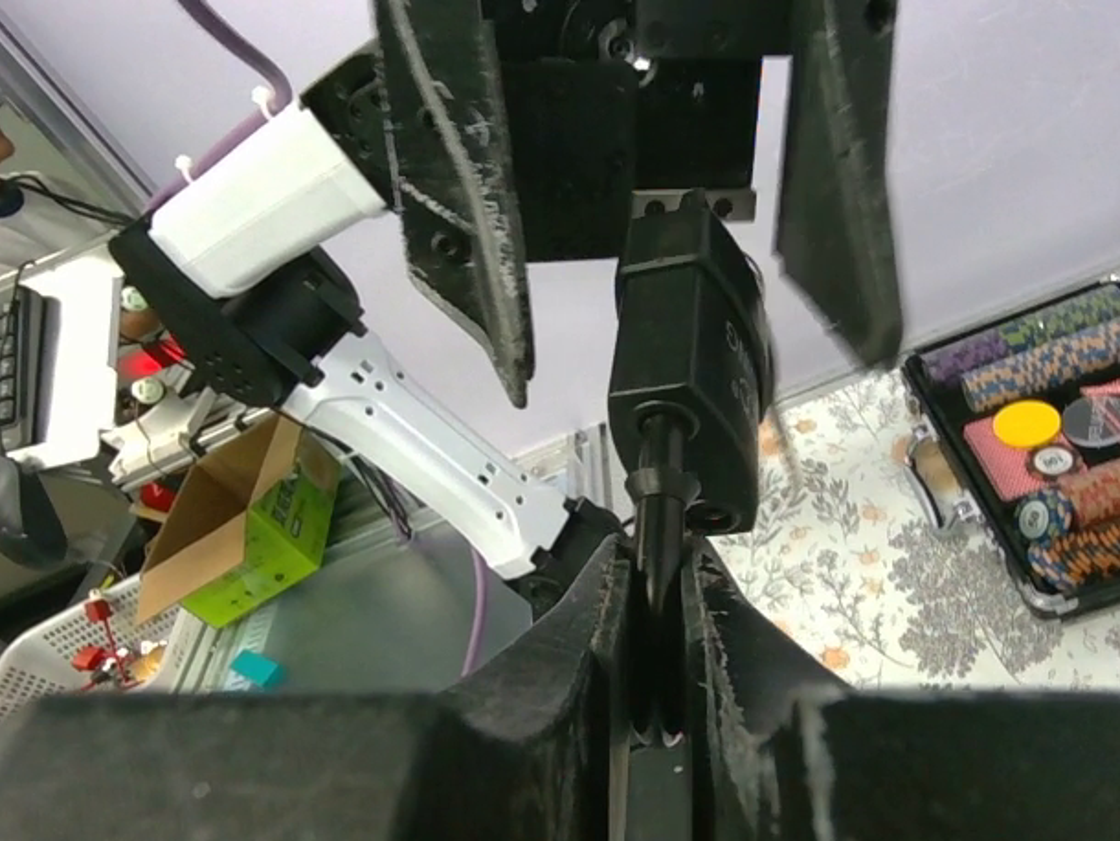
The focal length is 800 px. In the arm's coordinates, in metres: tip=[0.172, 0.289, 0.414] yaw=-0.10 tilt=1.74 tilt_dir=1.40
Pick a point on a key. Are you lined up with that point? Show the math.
Key: pixel (660, 505)
Where the gripper would land if lowered vertically: (656, 547)
Error right in the image ~ 0.006 m
Error up in the image ~ -0.004 m
Image right, in the arm's axes = (cos(yaw), sin(yaw)) = (cos(-0.10), sin(-0.10)) = (0.995, -0.100)
Image up, in the arm's axes = (-sin(yaw), cos(yaw)) = (0.100, 0.995)
Move = error right * image right + error up * image up = 0.006 * (0.995, -0.100) + (-0.004) * (0.100, 0.995) = (0.006, -0.005) m
New position = tip + move = (0.172, 0.289) + (0.006, -0.005) = (0.178, 0.284) m
Distance to move = sqrt(0.006**2 + (-0.005)**2) = 0.008 m
Lined up (within 0.02 m)? 0.008 < 0.02, so yes
